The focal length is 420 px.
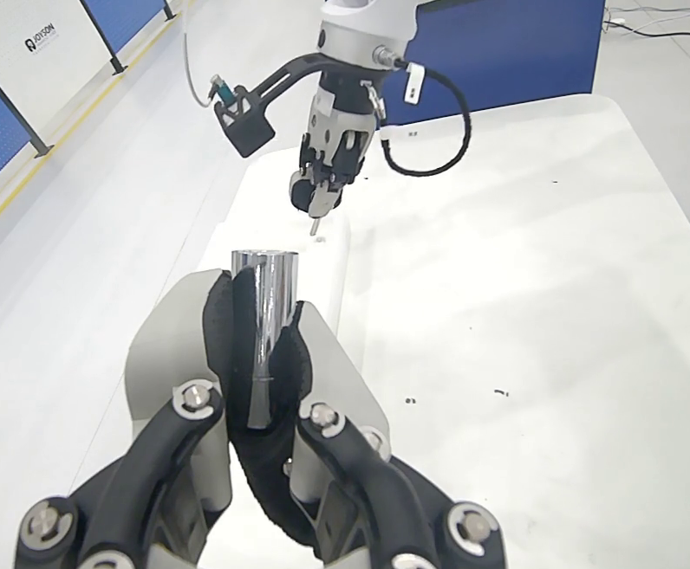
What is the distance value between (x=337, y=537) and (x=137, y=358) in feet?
0.189

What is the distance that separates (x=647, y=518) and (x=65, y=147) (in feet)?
12.419

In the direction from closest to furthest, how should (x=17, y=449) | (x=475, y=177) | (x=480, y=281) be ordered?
(x=480, y=281) < (x=475, y=177) < (x=17, y=449)

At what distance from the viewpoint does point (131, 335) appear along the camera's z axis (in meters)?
1.426

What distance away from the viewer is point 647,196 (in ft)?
1.786

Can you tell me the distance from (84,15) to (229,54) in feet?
5.369

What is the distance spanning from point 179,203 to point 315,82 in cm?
114.9

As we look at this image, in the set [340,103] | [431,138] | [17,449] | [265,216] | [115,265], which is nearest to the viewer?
[340,103]

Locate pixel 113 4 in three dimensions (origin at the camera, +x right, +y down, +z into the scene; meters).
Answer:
(-2.306, -2.875, 3.906)

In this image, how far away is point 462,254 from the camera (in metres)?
0.541

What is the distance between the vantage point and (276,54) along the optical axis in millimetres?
2980

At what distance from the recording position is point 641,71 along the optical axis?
6.151ft

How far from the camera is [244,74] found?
9.550 ft

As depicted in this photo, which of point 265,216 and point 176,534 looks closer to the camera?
point 176,534

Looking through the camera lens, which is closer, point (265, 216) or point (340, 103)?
point (340, 103)

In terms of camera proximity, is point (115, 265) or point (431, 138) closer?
point (431, 138)

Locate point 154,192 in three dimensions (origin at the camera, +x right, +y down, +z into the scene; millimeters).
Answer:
(-1009, -500, 2106)

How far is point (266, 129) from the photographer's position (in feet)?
1.119

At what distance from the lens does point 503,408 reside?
0.399 metres

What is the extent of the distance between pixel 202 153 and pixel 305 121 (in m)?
0.593

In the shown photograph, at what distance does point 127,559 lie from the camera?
0.054m

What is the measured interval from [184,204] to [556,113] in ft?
5.469

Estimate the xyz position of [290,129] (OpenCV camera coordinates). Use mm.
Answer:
(-283, -815, 2208)
